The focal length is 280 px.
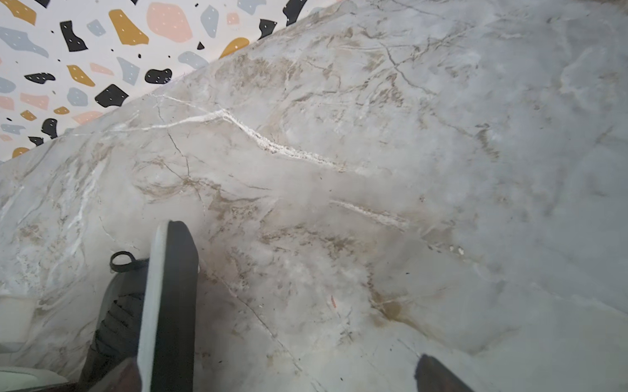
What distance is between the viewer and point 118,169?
1.220 ft

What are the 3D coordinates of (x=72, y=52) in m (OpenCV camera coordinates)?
(-0.374, -0.207, 0.402)

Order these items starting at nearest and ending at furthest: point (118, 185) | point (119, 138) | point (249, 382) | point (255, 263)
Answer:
point (249, 382) → point (255, 263) → point (118, 185) → point (119, 138)

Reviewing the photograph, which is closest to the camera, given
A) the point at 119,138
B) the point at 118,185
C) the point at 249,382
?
the point at 249,382

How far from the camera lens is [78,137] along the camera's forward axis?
0.444m

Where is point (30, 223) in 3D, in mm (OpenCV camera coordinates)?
(-433, 39, 374)

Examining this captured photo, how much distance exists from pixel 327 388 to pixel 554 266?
0.545ft

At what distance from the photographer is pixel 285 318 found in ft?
0.727

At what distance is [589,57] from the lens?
0.866 ft

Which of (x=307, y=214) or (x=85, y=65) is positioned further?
(x=85, y=65)

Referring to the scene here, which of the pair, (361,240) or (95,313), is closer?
(361,240)

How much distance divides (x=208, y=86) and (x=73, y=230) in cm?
26.4

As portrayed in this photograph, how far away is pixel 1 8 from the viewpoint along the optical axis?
1.123 ft

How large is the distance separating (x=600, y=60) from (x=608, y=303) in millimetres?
185

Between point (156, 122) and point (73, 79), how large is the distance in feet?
0.622

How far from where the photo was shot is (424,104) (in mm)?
285

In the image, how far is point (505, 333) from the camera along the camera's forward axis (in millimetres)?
187

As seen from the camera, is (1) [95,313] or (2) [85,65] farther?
(2) [85,65]

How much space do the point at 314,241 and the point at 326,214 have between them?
0.026 metres

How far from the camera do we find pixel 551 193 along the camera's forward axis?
22.0 cm

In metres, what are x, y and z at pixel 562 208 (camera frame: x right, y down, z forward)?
(0.168, 0.009, 0.214)

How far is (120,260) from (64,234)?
0.428 feet

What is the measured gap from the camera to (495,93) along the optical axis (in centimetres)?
27.1
